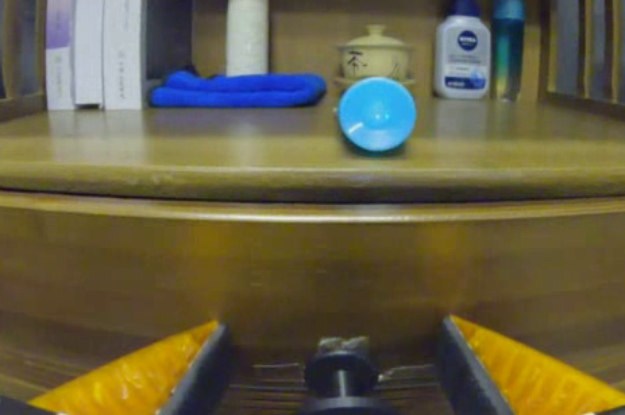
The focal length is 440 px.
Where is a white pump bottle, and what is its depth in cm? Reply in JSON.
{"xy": [247, 14], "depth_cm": 42.7}
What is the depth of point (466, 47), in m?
0.451
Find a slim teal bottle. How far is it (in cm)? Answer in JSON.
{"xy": [508, 43], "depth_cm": 47.1}
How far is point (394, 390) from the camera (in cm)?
14.9
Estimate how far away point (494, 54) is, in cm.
48.3
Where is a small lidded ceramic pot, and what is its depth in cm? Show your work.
Position in the image: (375, 54)
Endpoints: (339, 53), (410, 56)
Size in the image = √((410 - 339)² + (56 - 53)²) = 71 px
True size ≈ 7.1 cm
Distance = focal length · true size / size in the image = 440 · 7.1 / 71 = 44.0 cm
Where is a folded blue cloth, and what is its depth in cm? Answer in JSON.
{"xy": [238, 89], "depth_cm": 35.0}
